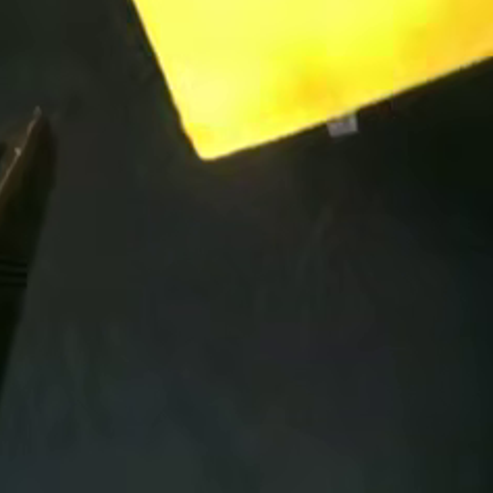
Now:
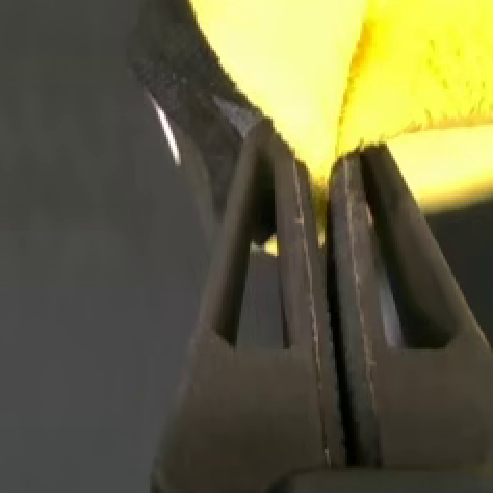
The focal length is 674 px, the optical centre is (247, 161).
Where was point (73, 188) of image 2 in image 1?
[26, 28]
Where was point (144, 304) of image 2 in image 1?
[116, 122]
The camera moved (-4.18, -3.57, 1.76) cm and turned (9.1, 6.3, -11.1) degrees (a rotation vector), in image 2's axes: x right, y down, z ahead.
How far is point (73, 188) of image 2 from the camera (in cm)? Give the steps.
Match in image 1: (26, 28)
Lens distortion: small
Without the rotation = (26, 28) rotated by (-9.1, -6.3, 11.1) degrees = (-32, 85)
Parallax in x = -32 - 73 = -105 px
Pixels from centre = -32 - 247 = -279 px
Depth = (focal length * move right - pixels from centre * move ahead) / parallax = (674 * (-4.18) - (-279) * 1.76) / (-105) = (-2817.32 - (-491.04)) / (-105) = -2326.28 / (-105) = 22.2 cm
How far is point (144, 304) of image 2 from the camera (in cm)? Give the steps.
Match in image 1: (116, 122)
Lens distortion: small
Without the rotation = (116, 122) rotated by (-9.1, -6.3, 11.1) degrees = (37, 197)
Parallax in x = 37 - 144 = -107 px
Pixels from centre = 37 - 247 = -210 px
Depth = (focal length * move right - pixels from centre * move ahead) / parallax = (674 * (-4.18) - (-210) * 1.76) / (-107) = (-2817.32 - (-369.6)) / (-107) = -2447.72 / (-107) = 22.9 cm
